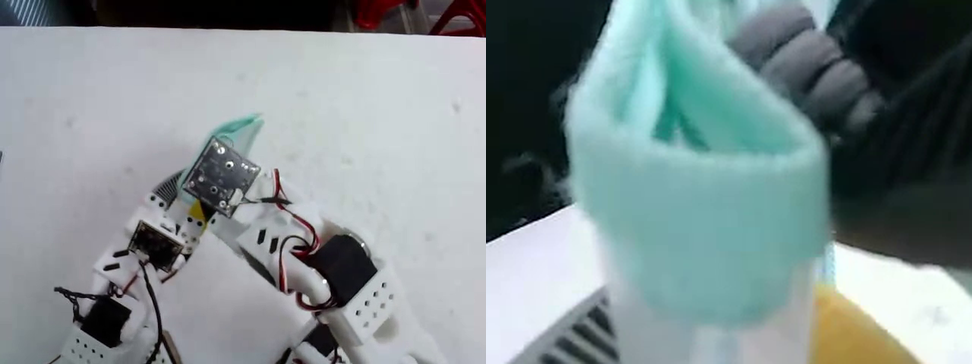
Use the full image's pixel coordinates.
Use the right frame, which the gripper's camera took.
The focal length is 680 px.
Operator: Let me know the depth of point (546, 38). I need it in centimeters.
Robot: 62.9
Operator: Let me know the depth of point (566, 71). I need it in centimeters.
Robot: 67.0
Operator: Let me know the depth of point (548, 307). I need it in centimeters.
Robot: 43.9
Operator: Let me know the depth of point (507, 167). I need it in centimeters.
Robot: 70.8
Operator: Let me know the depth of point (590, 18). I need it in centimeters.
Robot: 64.3
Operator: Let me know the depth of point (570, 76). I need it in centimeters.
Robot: 67.5
